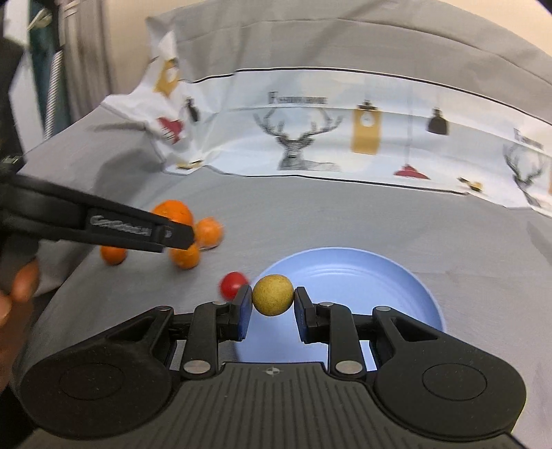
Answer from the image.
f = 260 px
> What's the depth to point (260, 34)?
45.8 cm
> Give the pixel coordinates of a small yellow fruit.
(273, 294)
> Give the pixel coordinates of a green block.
no green block in this image
